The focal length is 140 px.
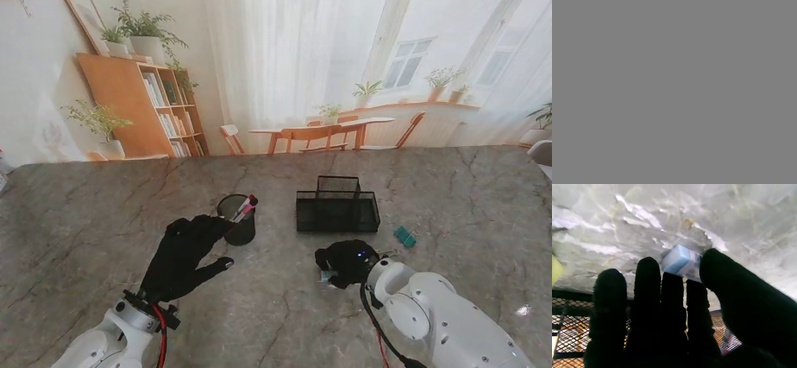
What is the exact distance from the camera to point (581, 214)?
0.066 meters

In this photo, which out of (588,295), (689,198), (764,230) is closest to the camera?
(689,198)

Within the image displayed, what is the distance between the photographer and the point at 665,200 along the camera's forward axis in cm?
6.1

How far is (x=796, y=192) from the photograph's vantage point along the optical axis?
6.0 cm

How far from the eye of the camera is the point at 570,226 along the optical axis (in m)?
0.072

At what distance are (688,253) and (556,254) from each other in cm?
8.9

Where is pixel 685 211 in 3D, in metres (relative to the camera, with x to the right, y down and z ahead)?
(0.005, -0.031, 0.067)

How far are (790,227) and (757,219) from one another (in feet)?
0.080

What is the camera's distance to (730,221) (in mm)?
74

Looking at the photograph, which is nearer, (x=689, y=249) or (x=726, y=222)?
(x=726, y=222)

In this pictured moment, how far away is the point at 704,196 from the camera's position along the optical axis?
6.1cm

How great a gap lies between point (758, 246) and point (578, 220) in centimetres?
10.9

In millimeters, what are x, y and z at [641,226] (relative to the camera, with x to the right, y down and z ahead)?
(-18, -26, 75)

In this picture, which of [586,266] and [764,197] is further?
[586,266]

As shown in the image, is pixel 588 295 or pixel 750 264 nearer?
pixel 750 264

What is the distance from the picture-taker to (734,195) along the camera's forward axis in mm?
61

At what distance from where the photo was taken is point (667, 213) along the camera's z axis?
0.068 m

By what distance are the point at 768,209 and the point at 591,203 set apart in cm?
8.3

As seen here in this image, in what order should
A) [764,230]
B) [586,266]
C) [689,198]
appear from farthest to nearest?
[586,266], [764,230], [689,198]

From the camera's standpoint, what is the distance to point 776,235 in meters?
0.085

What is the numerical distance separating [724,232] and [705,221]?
0.052 ft

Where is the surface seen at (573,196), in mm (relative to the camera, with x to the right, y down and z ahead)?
(-42, -33, 58)
